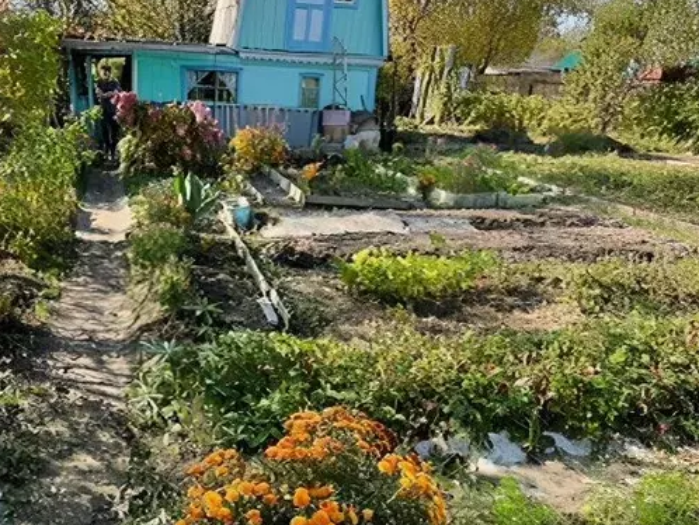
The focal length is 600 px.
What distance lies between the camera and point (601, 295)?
22.3 ft

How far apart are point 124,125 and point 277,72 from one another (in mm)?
5207

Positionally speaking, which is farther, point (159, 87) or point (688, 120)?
point (688, 120)

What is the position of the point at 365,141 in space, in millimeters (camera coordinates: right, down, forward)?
(207, -2960, 16048)

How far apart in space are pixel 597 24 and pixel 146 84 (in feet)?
63.1

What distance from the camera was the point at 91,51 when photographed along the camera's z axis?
13.6 meters

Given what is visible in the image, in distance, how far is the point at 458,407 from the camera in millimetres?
4111

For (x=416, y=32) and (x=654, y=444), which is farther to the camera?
(x=416, y=32)

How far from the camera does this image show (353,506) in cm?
210

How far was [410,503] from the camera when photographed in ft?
7.36

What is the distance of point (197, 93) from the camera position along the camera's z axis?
49.1 feet

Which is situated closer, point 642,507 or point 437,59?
point 642,507

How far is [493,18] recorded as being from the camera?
74.8ft

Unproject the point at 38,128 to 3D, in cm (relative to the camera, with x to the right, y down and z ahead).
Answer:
(-520, -223, 952)

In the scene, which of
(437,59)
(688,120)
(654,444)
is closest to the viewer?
(654,444)

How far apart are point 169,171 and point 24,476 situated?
900 cm

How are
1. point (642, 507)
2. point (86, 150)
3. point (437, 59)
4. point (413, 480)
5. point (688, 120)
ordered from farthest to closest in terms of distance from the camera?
point (437, 59) > point (688, 120) > point (86, 150) > point (642, 507) > point (413, 480)

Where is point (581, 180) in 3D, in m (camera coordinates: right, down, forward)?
(4.68, -1.60, 14.30)

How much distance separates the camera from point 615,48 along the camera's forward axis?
816 inches

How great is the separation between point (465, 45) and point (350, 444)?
895 inches

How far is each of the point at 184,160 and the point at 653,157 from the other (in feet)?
43.5

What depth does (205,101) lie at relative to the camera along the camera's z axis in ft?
49.6

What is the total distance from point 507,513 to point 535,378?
1.68 meters
